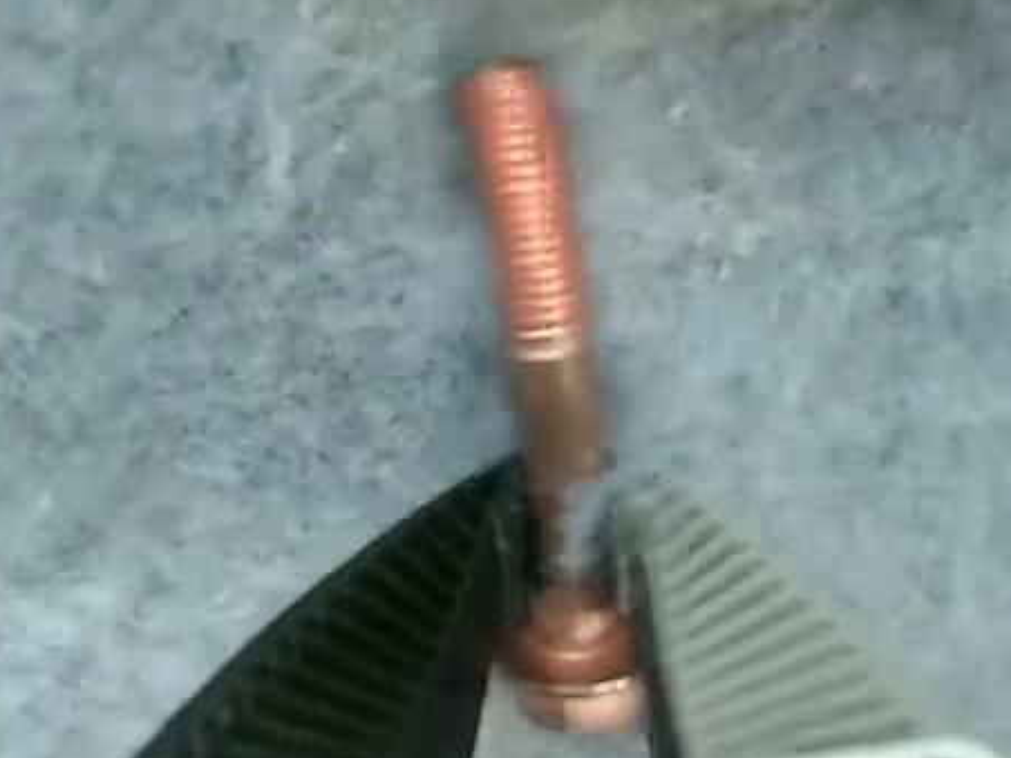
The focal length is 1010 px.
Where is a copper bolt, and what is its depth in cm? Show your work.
Location: (573, 654)
Edge pixels: (519, 60), (577, 730)
Size in the image = sqrt((577 - 519)^2 + (730 - 60)^2) = 673 px
Physical size ≈ 7.9 cm
Distance = focal length * physical size / size in the image = 1010 * 7.9 / 673 = 11.9 cm
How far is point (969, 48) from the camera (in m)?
0.104
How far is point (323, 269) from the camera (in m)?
0.114
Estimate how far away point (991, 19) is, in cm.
10.3
